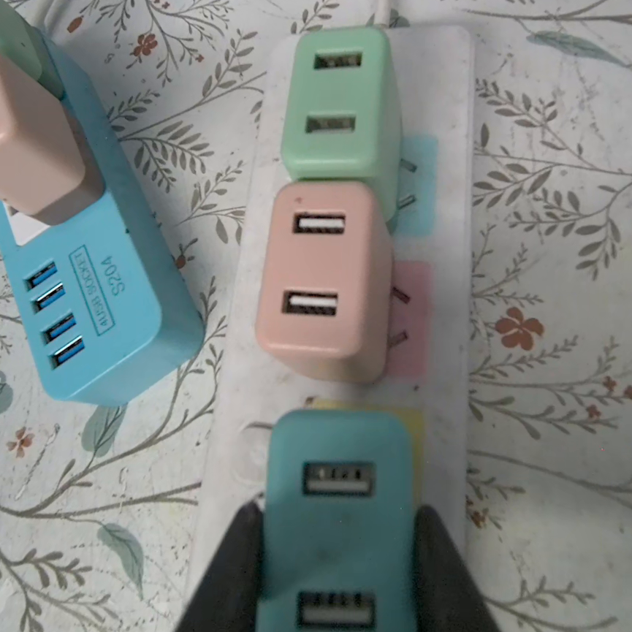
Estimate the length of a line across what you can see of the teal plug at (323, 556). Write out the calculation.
Physical size ≈ 2.5 cm
Endpoints: (263, 556), (414, 556)
Apparent size = 414 − 263 = 151 px
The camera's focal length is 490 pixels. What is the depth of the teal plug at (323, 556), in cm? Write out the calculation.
Depth = focal length × physical size ÷ apparent size = 490 × 2.5 ÷ 151 = 8.1 cm
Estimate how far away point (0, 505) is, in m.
0.19
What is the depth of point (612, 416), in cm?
15.8
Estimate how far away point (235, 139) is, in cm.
21.8
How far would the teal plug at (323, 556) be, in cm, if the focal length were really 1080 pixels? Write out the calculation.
Depth = focal length × physical size ÷ apparent size = 1080 × 2.5 ÷ 151 = 17.9 cm
